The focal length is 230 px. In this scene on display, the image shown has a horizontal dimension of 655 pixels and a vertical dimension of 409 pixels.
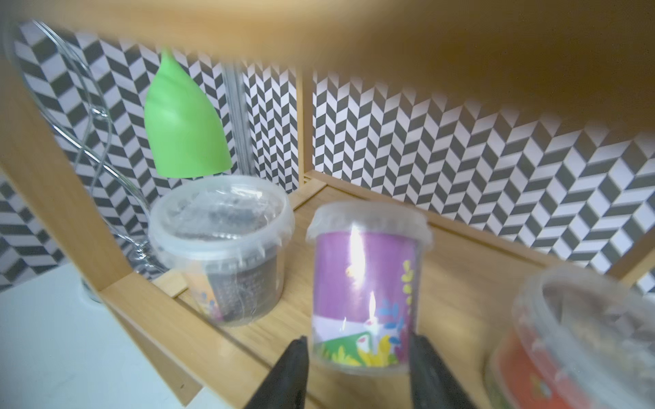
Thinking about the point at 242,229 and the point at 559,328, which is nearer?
the point at 559,328

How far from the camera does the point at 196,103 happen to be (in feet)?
0.876

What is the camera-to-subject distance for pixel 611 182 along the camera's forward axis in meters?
0.299

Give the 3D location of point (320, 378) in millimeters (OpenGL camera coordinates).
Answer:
(-14, -84, -125)

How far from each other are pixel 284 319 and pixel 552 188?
0.401 m

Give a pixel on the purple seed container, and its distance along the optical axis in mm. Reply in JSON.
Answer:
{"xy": [366, 286], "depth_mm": 94}

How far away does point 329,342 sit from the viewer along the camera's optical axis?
9.3 cm

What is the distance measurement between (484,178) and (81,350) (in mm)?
585

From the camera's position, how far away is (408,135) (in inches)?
15.68

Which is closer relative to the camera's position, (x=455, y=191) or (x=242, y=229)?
(x=242, y=229)

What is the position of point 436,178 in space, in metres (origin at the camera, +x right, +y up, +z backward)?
(0.161, 0.061, -0.409)

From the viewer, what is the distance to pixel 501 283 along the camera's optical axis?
0.196 meters

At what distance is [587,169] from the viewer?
30.6 centimetres

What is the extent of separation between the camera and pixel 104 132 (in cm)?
40.2

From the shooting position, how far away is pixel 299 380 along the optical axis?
79mm

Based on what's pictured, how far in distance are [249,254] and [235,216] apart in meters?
0.031

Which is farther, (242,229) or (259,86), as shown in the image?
(259,86)

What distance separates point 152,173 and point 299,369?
1.884 ft
